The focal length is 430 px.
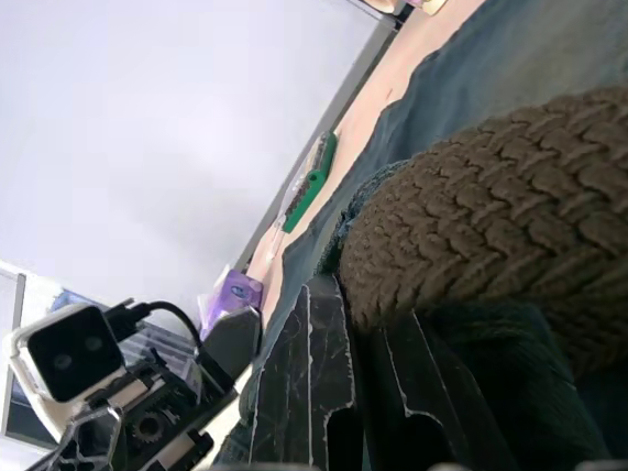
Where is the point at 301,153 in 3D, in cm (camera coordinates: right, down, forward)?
(-2.6, -17.4, 92.4)

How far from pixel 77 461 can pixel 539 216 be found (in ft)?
0.616

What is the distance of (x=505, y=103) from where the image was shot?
22.4 cm

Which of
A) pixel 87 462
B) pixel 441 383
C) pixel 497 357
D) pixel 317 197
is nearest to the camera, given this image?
pixel 441 383

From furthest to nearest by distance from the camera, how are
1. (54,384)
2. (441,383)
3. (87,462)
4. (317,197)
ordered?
(317,197) → (54,384) → (87,462) → (441,383)

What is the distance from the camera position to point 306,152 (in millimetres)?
921

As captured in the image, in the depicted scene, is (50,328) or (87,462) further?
(50,328)

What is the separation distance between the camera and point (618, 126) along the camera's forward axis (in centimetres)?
6.1

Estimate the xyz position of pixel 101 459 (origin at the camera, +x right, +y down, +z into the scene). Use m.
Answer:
(-0.084, 0.089, 0.170)

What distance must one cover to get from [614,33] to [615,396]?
136 mm

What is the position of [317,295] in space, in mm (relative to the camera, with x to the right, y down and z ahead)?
(1, 11, 77)

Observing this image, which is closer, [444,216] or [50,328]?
[444,216]

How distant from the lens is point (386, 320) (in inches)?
2.78

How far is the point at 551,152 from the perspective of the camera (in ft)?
0.208

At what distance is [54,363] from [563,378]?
0.740ft

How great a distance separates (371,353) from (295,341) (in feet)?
0.041

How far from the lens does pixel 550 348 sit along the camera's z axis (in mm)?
79

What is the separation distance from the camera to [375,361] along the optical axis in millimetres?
67

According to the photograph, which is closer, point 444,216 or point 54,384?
point 444,216

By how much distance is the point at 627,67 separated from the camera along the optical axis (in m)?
0.147

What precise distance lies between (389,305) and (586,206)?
0.104 feet

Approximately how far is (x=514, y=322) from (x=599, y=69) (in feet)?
0.437

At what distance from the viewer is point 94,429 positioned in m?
0.179
